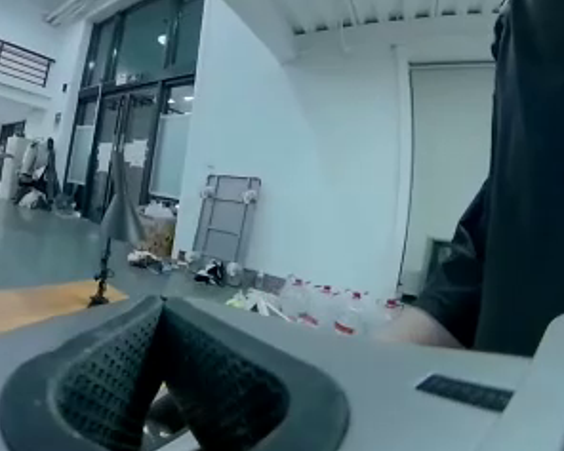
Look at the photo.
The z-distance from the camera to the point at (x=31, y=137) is 13.2 feet.
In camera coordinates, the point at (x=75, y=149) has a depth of 13.9 feet.
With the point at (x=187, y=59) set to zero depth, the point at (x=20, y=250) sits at -4.5 feet.
